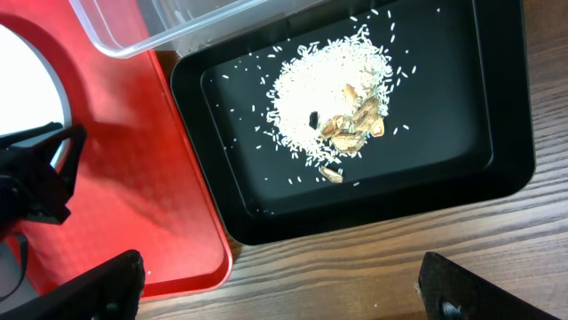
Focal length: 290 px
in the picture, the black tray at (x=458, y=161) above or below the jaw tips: above
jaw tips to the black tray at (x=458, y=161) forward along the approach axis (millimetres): 172
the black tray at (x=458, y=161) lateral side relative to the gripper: right
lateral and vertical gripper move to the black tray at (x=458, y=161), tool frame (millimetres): 164 to the right / 41 down
